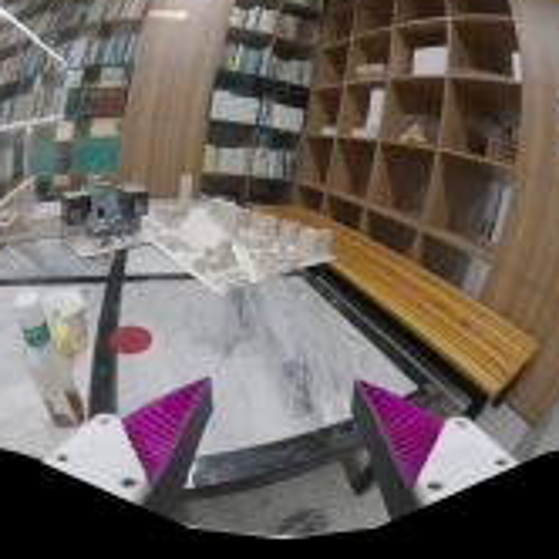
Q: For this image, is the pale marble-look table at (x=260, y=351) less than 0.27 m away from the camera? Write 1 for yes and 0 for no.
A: 0
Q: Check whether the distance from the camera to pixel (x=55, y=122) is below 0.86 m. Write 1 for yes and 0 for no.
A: 0
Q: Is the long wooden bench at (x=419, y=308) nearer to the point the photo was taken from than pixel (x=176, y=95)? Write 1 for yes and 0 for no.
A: 1
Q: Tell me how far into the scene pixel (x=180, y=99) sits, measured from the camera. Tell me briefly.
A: 2.03 m.
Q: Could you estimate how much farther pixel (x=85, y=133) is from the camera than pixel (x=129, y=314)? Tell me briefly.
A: Roughly 1.27 m farther from the camera.
